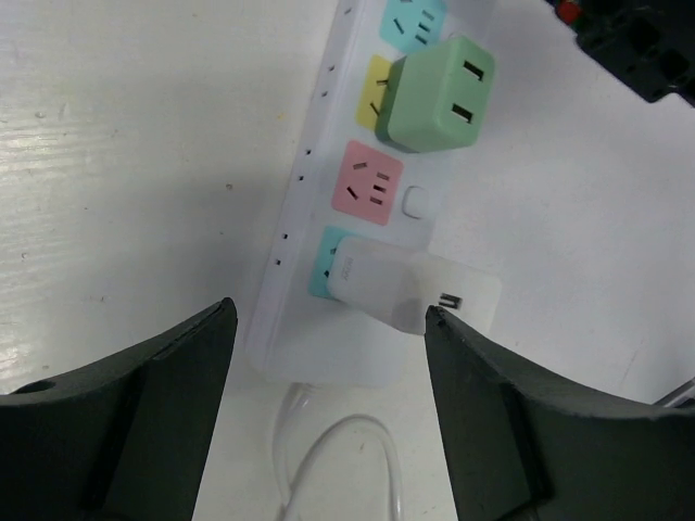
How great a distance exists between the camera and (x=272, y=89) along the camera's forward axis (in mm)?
210

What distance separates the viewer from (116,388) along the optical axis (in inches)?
2.97

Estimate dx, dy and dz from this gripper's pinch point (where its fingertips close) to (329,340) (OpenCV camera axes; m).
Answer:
(-0.002, 0.021, 0.063)

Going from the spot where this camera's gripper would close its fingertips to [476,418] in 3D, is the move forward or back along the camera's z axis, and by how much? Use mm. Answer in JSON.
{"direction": "back", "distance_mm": 56}

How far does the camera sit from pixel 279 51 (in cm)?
20.9

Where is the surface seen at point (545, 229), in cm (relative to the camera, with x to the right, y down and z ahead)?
(15.5, -2.6, 32.7)

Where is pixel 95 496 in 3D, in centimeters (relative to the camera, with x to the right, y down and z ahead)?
(-4.2, 3.9, 7.0)

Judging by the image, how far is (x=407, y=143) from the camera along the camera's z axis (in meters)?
0.20

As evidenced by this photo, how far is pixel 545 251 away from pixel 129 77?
0.983 ft

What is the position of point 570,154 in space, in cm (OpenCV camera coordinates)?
(17.5, -8.5, 32.9)

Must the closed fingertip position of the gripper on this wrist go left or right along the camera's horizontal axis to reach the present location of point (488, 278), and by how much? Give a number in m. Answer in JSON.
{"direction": "right", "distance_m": 0.067}

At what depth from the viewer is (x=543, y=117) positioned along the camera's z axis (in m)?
0.31

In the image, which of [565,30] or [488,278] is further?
[565,30]

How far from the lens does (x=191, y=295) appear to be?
0.20 metres

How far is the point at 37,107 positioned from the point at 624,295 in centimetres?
46.0

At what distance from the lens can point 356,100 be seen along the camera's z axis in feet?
0.66

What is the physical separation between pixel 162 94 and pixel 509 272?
253 mm

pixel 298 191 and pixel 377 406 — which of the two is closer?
pixel 298 191

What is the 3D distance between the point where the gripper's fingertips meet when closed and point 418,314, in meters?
0.04

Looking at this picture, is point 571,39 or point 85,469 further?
point 571,39

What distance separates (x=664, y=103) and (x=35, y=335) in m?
0.50

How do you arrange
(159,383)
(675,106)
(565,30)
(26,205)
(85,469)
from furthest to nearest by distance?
(675,106) > (565,30) > (26,205) > (159,383) > (85,469)

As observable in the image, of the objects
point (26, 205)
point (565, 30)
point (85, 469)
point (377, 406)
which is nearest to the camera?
point (85, 469)

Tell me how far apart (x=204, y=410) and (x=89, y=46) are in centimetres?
15.4

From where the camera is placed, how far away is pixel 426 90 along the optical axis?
0.578 feet

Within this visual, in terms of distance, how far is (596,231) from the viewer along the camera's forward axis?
36.1 cm

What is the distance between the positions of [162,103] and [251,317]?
4.33 inches
